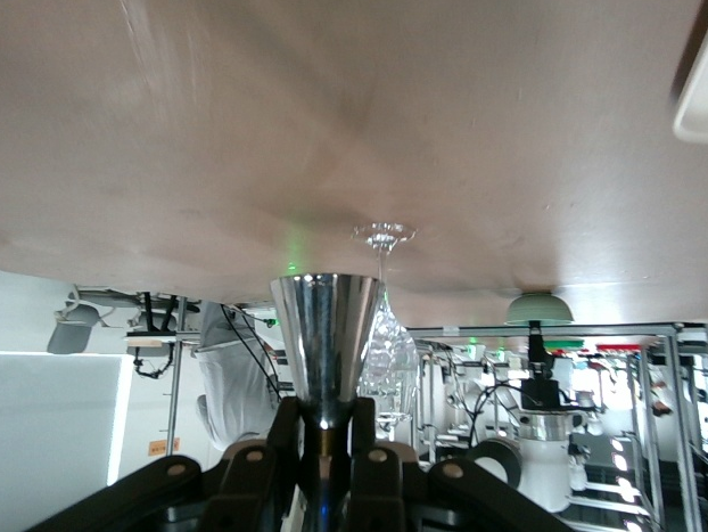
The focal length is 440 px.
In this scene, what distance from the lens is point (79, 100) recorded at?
0.24m

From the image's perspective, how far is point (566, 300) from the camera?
97.7 centimetres

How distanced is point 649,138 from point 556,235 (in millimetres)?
218

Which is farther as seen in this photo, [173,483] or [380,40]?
[380,40]

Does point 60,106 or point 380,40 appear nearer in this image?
point 380,40

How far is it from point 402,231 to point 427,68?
0.901 ft

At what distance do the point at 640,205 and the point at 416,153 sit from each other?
0.23 m

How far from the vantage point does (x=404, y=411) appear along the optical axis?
0.28 meters

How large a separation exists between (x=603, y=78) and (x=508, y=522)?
0.21 meters

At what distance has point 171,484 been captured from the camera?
4.09 inches

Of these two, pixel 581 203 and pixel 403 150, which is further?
pixel 581 203

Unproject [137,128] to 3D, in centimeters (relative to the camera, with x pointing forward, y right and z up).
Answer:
(27.3, -13.5, 8.6)

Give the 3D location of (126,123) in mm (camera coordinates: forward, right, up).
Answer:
(267, -138, 86)

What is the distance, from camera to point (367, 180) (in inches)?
13.70

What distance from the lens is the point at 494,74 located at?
217 millimetres

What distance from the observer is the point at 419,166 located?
1.059ft

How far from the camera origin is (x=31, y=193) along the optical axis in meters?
0.38

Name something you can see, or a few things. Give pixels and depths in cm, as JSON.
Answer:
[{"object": "metal cup", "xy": [326, 342], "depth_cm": 14.7}]
